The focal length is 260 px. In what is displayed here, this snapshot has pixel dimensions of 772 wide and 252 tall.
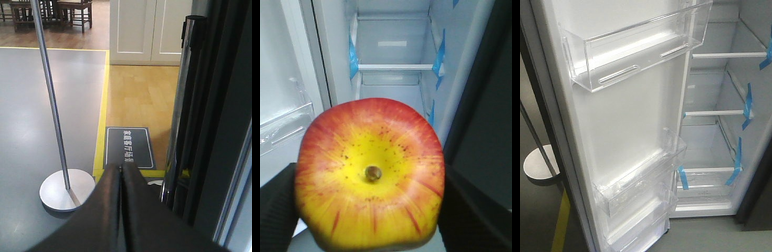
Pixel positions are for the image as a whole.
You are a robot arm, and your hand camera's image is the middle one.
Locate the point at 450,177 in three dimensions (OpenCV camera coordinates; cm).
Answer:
(2.4, 1.9, 9.7)

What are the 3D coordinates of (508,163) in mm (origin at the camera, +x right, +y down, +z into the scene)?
(386, 118, 855)

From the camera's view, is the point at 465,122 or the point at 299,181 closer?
the point at 299,181

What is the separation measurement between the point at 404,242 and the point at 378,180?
0.022 m

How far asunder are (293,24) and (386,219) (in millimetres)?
426

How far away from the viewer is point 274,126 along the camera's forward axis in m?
0.512

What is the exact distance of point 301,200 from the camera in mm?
85

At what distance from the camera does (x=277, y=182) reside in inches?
3.55

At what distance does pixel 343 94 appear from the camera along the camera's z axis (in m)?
0.748

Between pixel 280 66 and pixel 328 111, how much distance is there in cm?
44.4

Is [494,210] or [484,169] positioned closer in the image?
[494,210]

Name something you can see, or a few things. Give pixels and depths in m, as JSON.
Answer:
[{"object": "fridge", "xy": [395, 31], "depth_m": 1.060}, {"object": "apple", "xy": [370, 173], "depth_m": 0.096}, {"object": "taped shelf", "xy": [395, 66], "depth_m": 0.792}]

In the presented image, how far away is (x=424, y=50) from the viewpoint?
3.634 ft

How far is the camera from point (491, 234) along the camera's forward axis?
2.97 inches

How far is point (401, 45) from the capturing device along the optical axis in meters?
1.111

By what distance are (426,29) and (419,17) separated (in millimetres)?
55

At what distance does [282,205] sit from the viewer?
0.087 m

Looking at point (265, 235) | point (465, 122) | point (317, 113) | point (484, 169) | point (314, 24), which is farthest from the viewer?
point (484, 169)
